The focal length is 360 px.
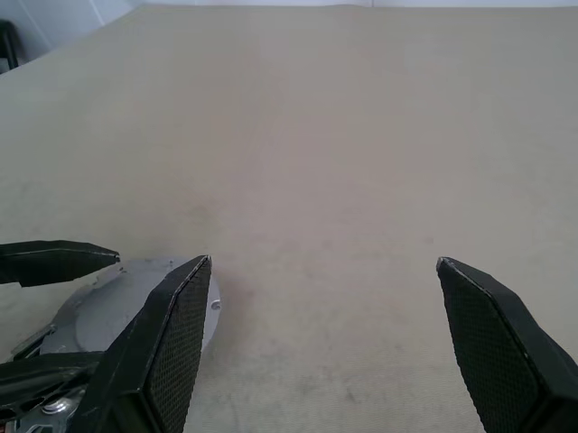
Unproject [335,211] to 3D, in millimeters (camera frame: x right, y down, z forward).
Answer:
(37, -3, 271)

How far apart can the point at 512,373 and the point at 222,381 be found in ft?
0.505

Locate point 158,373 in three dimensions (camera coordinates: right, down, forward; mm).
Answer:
(-24, 29, 66)

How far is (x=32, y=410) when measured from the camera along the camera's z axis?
0.143 m

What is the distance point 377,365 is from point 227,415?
79 millimetres

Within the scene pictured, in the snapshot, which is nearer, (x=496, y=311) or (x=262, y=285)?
(x=496, y=311)

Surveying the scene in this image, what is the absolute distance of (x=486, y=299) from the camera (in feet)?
0.257

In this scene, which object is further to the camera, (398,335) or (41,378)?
(398,335)

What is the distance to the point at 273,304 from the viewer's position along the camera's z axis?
0.219 m

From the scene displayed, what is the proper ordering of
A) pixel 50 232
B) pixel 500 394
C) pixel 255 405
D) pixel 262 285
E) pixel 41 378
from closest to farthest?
pixel 500 394, pixel 41 378, pixel 255 405, pixel 262 285, pixel 50 232

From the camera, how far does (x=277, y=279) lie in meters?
0.232

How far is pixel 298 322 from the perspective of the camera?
0.679 ft

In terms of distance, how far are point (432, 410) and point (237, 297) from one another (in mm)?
122

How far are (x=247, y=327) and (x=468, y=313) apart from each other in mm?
146

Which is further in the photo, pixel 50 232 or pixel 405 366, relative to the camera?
pixel 50 232

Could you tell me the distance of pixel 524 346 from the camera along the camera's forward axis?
6.6cm

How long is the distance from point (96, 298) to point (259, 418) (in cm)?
10.6

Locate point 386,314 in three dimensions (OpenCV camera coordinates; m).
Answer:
(0.057, 0.056, 0.202)

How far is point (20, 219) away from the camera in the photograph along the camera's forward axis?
0.317m

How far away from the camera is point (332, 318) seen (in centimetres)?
20.5

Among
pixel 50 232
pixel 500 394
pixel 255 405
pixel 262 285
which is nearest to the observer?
pixel 500 394

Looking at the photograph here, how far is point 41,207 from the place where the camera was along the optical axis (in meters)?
0.327
